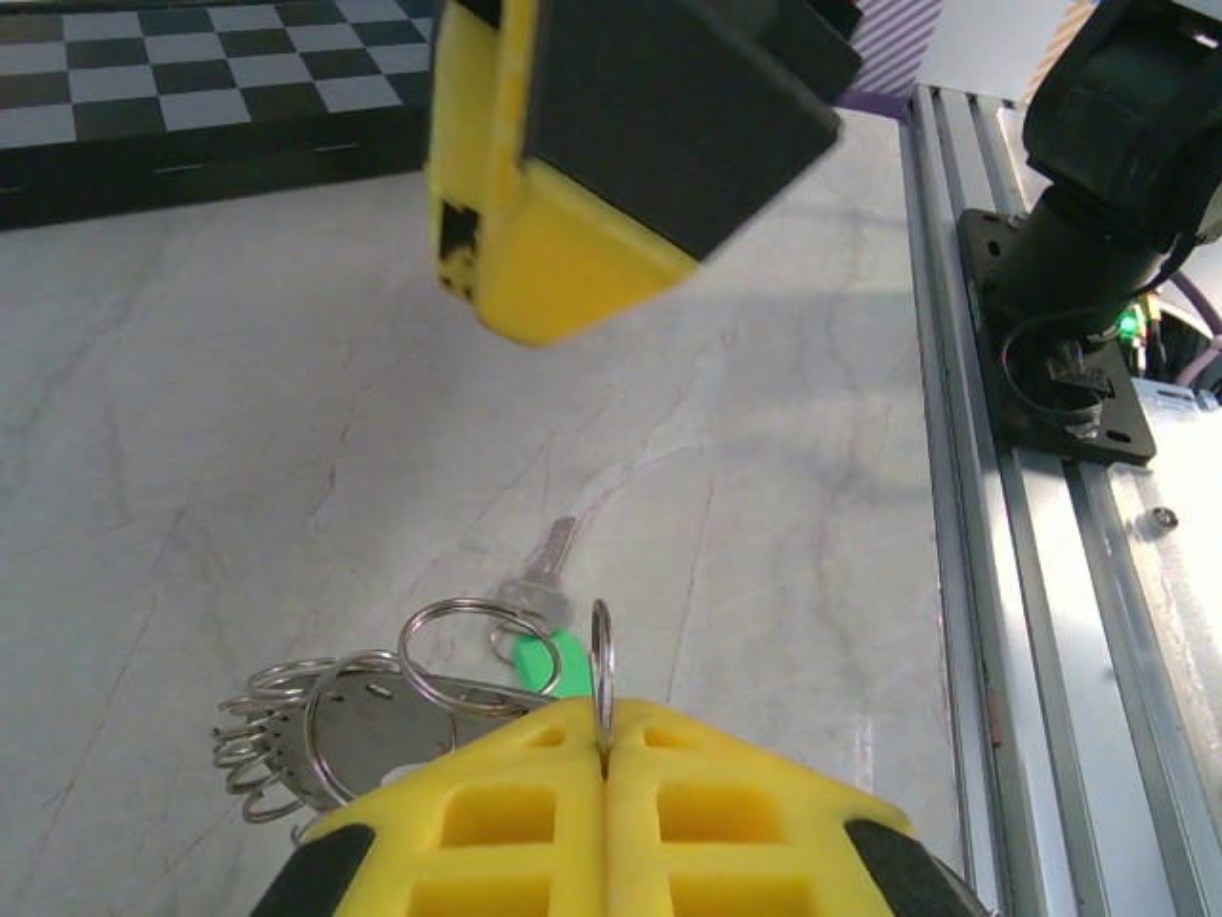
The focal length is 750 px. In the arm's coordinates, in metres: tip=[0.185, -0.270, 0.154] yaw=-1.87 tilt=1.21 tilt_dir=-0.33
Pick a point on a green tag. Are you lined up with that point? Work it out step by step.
Green tag: at (531, 658)
Spot straight below the gripper: below the image
Offset right in the image: about -0.012 m
Offset up in the image: about 0.084 m
Image right, in the arm's axes = (cos(yaw), sin(yaw)) = (cos(-1.87), sin(-1.87)) = (-0.295, -0.956)
Image up, in the arm's axes = (-sin(yaw), cos(yaw)) = (0.956, -0.295)
Move = offset right * image right + offset up * image up = -0.012 * (-0.295, -0.956) + 0.084 * (0.956, -0.295) = (0.084, -0.013) m
Goal = tip + move = (0.185, -0.270) + (0.084, -0.013) = (0.269, -0.283) m
Length of the move = sqrt(0.084^2 + (-0.013)^2) = 0.085 m
Lined up (within 0.02 m)? 0.085 >= 0.02, so no
